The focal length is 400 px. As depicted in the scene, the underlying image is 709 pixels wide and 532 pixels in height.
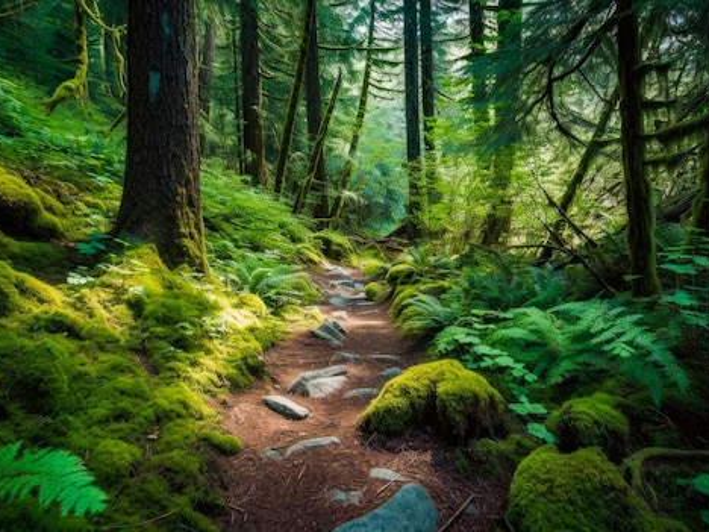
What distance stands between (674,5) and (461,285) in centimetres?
388

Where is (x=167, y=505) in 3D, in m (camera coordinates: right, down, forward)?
(-1.04, 1.32, 2.16)

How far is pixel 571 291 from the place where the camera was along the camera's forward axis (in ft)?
17.3

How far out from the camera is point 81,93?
8.91 m

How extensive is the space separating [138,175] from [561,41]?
15.9ft

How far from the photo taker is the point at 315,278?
966cm

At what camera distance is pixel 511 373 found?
3.88 metres

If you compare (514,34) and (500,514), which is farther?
(514,34)

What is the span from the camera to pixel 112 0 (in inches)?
415

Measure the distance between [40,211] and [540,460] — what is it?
5.04m

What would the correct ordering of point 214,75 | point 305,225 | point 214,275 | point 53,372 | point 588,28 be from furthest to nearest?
point 214,75
point 305,225
point 214,275
point 588,28
point 53,372

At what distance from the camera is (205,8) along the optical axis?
38.1ft

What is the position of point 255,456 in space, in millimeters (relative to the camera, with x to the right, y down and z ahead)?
(-752, 1434, 2967)

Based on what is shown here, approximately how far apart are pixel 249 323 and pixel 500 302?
329 centimetres

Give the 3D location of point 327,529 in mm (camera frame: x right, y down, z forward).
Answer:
(-163, 1562, 2356)

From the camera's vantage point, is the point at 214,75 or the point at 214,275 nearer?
the point at 214,275

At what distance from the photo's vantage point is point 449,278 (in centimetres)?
717

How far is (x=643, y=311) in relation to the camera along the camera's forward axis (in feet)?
13.3

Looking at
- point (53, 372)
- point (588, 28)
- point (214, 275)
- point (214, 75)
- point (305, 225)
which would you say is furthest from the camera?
point (214, 75)

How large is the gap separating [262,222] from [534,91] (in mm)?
6200

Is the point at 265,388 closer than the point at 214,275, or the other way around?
the point at 265,388

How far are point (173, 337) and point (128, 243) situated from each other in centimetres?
137

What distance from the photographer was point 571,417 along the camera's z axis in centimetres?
290
